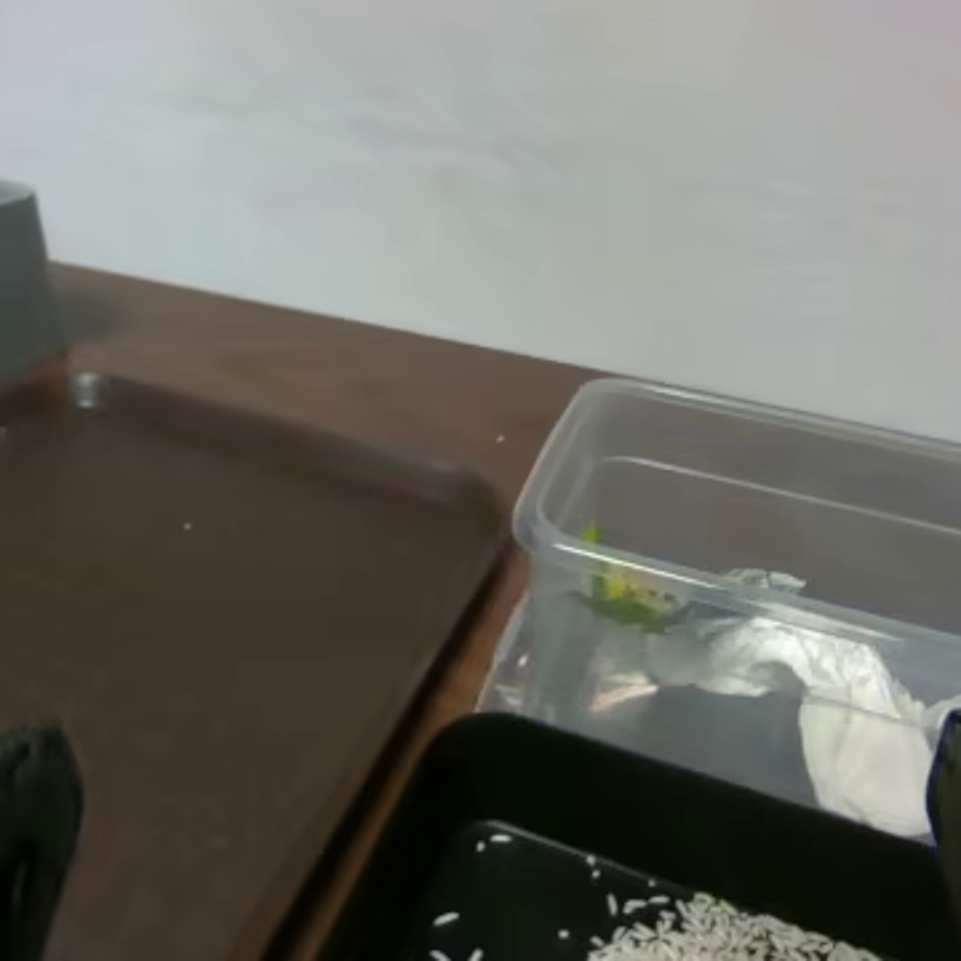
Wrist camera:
**Question:** please estimate depth for the black tray at (521, 783)
Tell me briefly.
**Answer:** Around 11 inches.

**Question:** You're trying to reach the black tray at (521, 783). Move left or right? Tell me briefly.
**Answer:** Right!

